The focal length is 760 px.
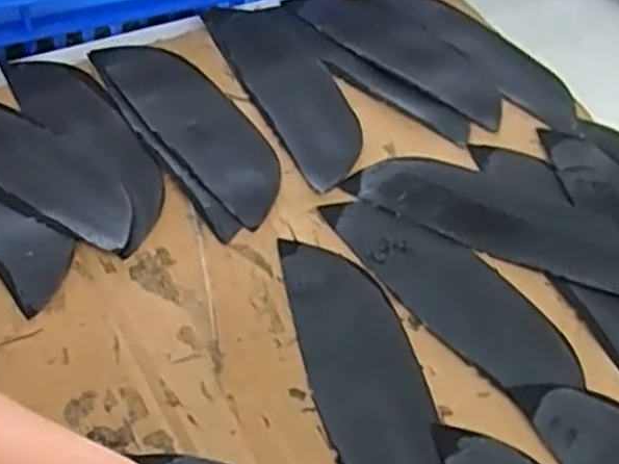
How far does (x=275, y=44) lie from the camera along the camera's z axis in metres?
0.455

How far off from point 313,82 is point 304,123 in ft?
0.113

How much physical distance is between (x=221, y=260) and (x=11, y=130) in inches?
5.30

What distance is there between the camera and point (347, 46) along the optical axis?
0.463m

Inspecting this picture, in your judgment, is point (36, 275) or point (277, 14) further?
point (277, 14)

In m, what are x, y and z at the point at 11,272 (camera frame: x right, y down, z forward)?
(-0.136, 0.018, 0.336)

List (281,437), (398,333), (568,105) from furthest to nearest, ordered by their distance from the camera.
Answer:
1. (568,105)
2. (398,333)
3. (281,437)

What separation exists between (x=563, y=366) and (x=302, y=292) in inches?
4.65

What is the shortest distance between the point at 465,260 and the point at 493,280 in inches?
0.63

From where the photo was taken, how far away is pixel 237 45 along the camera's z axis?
45.2 cm

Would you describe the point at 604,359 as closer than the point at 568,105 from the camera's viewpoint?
Yes

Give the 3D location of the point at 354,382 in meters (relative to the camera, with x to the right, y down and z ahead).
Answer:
(0.018, 0.065, 0.329)

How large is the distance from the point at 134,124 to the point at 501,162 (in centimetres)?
19.6

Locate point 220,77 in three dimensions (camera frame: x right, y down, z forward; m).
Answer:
(-0.052, -0.087, 0.433)

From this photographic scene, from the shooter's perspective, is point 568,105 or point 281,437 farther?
point 568,105

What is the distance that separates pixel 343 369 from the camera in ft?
1.089

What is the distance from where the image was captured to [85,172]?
1.229 feet

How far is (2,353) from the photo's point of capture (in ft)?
1.036

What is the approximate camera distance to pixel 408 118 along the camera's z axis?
0.433 m

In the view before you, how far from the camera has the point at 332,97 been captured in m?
0.434

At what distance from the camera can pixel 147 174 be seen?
38.2 centimetres

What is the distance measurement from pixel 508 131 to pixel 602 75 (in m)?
0.088

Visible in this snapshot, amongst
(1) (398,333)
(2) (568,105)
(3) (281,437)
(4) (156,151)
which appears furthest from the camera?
(2) (568,105)
